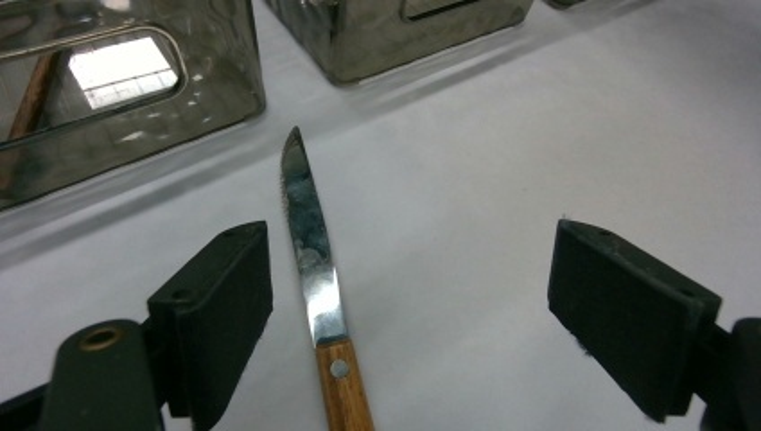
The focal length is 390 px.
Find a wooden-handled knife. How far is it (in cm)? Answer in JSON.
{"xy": [314, 270], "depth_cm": 15.7}
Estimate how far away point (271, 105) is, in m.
0.200
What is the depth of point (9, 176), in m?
0.141
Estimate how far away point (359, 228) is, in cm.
17.1
